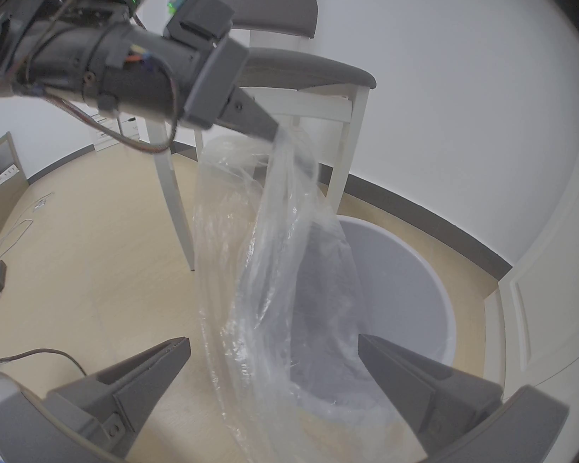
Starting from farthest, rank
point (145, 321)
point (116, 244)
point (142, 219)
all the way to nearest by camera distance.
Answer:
point (142, 219) → point (116, 244) → point (145, 321)

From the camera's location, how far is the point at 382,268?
24.6cm

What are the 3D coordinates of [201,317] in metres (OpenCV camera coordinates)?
(-0.183, 0.180, 0.331)

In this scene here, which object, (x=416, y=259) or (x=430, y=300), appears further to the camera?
(x=416, y=259)

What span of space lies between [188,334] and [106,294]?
0.899ft

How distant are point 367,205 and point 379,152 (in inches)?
9.18

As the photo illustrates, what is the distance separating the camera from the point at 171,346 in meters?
0.064

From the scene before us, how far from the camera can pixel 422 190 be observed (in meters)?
0.647

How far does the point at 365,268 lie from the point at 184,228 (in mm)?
353

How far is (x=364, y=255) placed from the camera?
0.869 feet

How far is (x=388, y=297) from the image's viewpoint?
0.229m

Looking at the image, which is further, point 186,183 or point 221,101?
point 186,183

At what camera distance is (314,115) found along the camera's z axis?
28.0cm

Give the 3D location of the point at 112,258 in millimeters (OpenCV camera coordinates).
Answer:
(-540, 70, 406)

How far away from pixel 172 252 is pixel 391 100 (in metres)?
0.908

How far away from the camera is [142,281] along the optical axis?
1.216ft

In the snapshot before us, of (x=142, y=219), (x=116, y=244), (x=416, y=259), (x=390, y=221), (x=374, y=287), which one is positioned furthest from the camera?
(x=390, y=221)

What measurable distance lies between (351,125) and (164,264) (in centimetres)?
54.3

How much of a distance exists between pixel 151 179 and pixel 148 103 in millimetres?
1014

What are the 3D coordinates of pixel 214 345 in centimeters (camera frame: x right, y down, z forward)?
(-14.3, 22.0, 29.6)

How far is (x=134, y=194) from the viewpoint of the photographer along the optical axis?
689 millimetres

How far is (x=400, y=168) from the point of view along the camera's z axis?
666 mm

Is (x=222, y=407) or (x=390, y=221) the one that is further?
(x=390, y=221)
